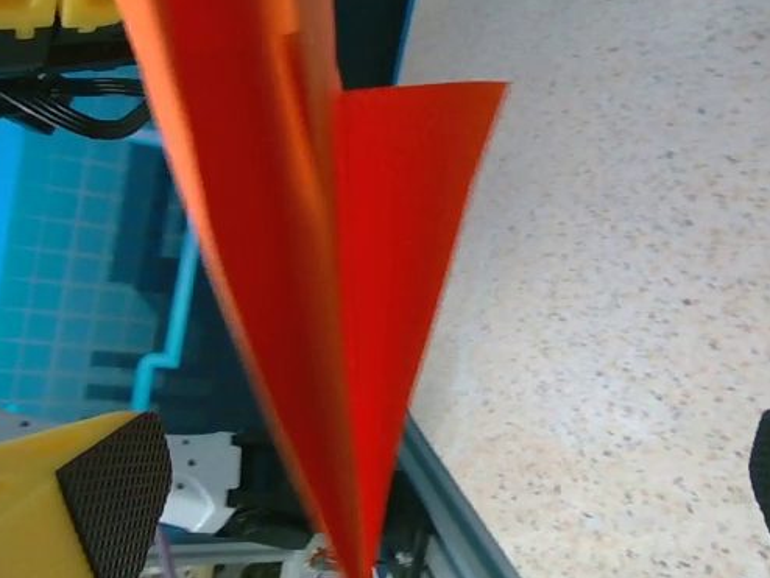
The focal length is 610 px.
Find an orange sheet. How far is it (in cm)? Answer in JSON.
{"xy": [321, 192], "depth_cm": 8.6}
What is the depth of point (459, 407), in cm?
46.7
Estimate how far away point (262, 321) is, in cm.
8.6
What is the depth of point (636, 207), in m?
0.320
